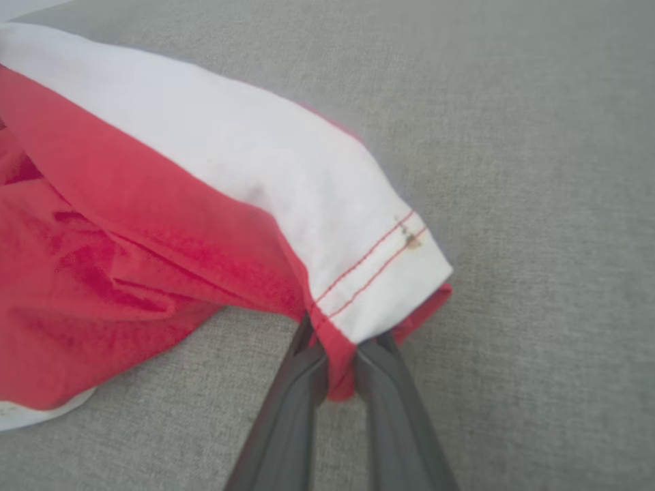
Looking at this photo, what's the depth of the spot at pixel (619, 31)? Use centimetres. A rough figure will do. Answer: 14 centimetres
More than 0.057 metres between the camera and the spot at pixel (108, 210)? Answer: yep
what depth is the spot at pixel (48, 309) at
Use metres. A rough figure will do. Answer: 0.11 metres
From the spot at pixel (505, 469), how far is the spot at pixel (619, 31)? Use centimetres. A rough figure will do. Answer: 18 centimetres
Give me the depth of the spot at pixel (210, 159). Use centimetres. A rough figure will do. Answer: 10 centimetres
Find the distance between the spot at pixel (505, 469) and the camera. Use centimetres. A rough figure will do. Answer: 8 centimetres
